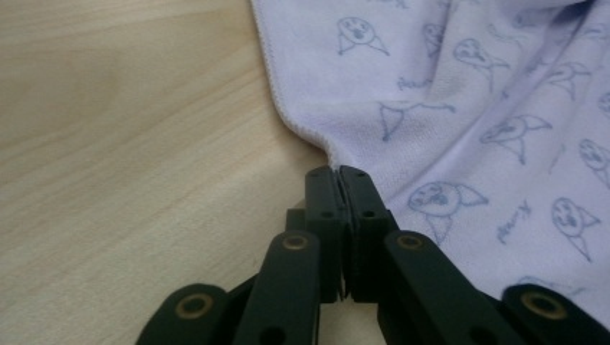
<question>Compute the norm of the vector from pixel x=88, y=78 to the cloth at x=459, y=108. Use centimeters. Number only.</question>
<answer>16.1</answer>
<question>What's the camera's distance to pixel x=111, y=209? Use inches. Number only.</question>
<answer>4.0</answer>
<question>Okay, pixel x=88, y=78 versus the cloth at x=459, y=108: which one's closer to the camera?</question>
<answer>pixel x=88, y=78</answer>
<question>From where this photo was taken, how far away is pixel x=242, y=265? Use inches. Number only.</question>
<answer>4.2</answer>
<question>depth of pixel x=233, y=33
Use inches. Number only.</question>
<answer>5.7</answer>
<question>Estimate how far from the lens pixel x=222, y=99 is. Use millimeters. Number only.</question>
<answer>129</answer>
